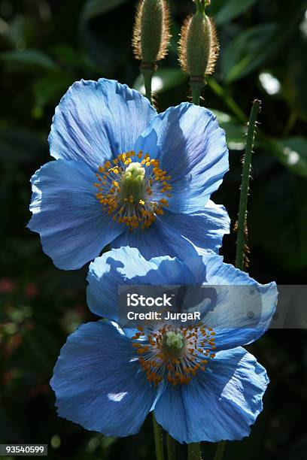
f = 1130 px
how far away is the hairy flower bud at pixel x=199, y=45 from the camera in this shot
A. 0.452 metres
B. 0.883 metres
A.
Along the optical axis, what's the offset from the blue petal at pixel x=180, y=234 to the surface at x=7, y=200?
A. 0.418 metres
B. 0.238 metres
A.
Report the point-to-point distance between the blue poppy flower at pixel x=164, y=356 and the hairy flower bud at pixel x=199, y=45.
A. 0.087 metres
B. 0.061 metres
C. 0.125 metres
C.
Depth to the dark green leaf at pixel x=248, y=51, please.
A. 0.745 metres
B. 0.269 metres
C. 0.378 metres
D. 0.531 metres
A.
What distance separates the blue poppy flower at pixel x=164, y=356 from the camera?
A. 0.446 metres
B. 0.312 metres
C. 0.218 metres
A.
Depth of the ring of yellow stamen at pixel x=174, y=352 from the viewer?
A. 0.879 metres
B. 0.442 metres
B.
Would the green stem at pixel x=246, y=186 be more than 0.8 metres from the camera in this shot?
A. Yes
B. No
B.
